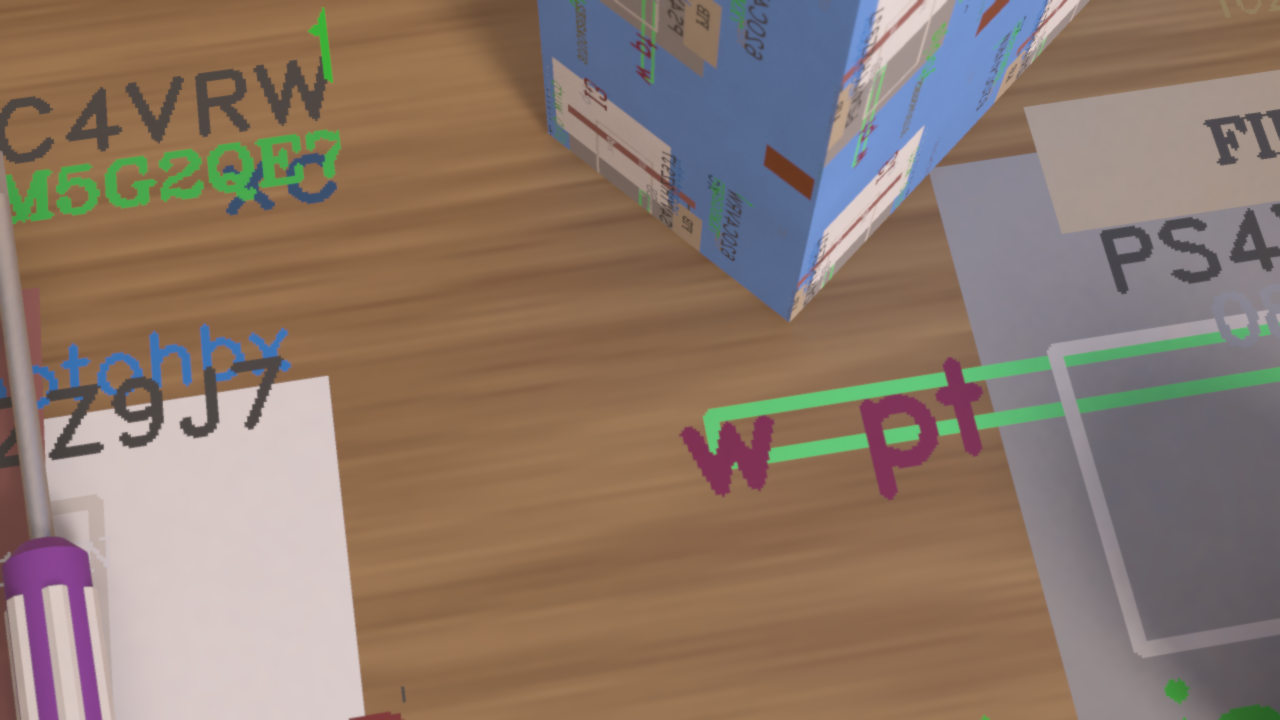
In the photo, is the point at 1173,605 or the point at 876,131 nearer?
the point at 876,131

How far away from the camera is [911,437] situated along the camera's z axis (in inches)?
11.80

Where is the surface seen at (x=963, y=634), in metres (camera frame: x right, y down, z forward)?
(0.055, 0.047, 0.286)

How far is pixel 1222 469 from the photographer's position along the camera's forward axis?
29.8 cm

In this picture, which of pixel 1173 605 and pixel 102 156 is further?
pixel 102 156

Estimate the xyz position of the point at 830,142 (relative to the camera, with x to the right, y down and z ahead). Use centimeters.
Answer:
(2.8, -3.2, 24.9)

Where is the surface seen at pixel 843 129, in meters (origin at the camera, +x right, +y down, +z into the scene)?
(0.030, -0.034, 0.250)

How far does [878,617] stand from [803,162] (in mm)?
81

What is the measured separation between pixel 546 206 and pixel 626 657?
8.8 cm

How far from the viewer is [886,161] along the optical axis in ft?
0.937

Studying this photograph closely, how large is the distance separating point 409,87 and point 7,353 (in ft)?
0.297

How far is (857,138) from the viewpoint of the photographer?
0.260m

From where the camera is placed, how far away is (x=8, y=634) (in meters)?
0.276

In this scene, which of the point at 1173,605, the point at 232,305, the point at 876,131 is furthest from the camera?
the point at 232,305

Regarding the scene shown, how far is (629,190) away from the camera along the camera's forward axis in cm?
31.5

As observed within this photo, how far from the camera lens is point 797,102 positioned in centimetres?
24.6

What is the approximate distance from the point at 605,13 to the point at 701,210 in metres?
0.045

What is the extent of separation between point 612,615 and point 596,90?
0.091 metres

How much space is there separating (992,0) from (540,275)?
3.77 inches

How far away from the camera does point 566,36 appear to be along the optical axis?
28.5cm

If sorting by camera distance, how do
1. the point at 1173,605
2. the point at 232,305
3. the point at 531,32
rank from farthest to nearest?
1. the point at 531,32
2. the point at 232,305
3. the point at 1173,605

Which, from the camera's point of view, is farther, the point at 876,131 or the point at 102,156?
the point at 102,156

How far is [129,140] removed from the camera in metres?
0.322
